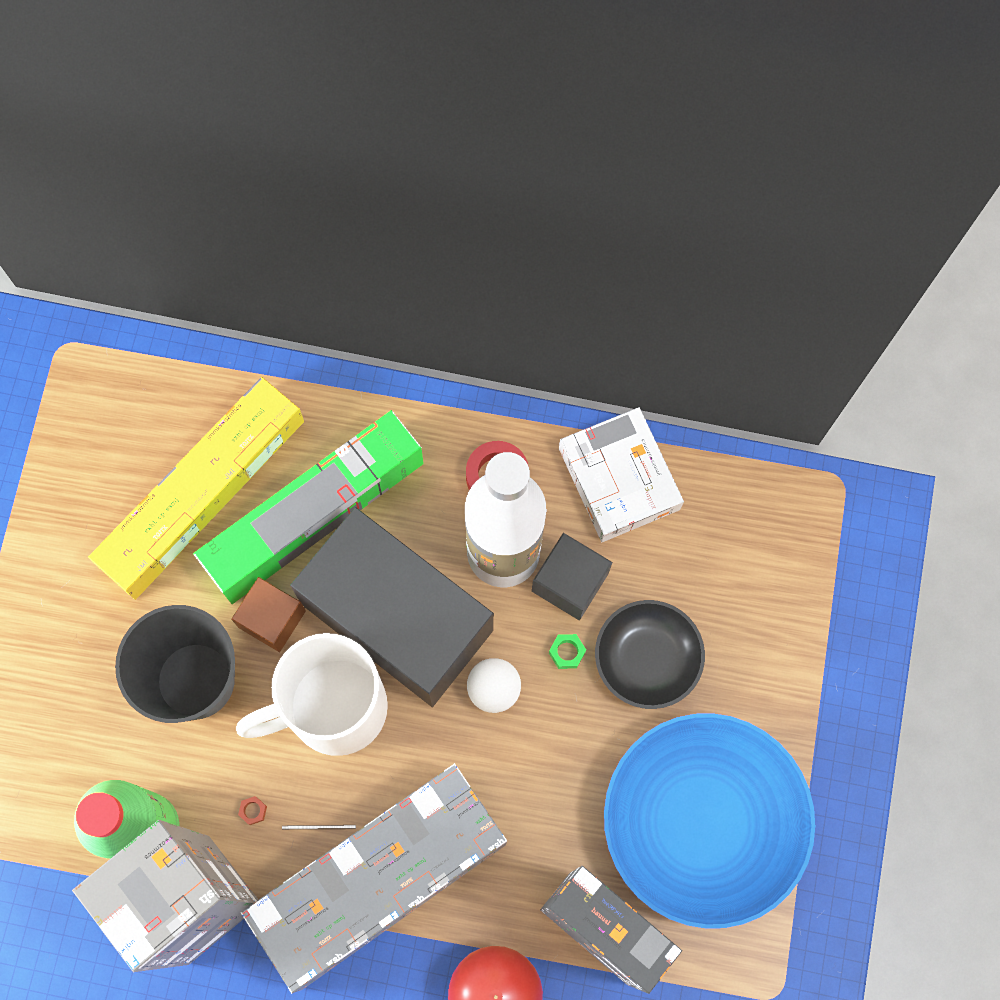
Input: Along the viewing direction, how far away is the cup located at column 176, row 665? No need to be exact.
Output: about 1.3 metres
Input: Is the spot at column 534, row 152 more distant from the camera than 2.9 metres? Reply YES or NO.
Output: NO
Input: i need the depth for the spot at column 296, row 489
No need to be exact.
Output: about 1.2 metres
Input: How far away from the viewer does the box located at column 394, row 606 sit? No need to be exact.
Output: about 1.2 metres
